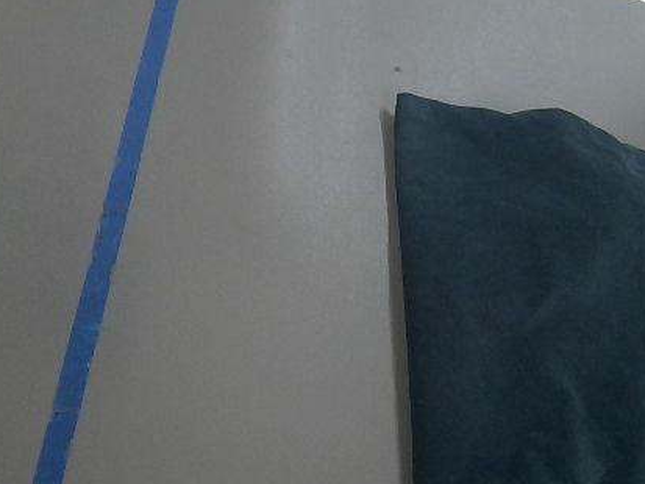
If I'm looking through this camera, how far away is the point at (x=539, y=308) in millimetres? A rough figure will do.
I'd say 359 millimetres.

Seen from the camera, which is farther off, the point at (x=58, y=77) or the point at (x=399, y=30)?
It's the point at (x=399, y=30).

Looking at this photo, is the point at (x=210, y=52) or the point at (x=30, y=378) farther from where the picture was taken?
That would be the point at (x=210, y=52).

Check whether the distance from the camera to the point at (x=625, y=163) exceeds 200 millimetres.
Yes.

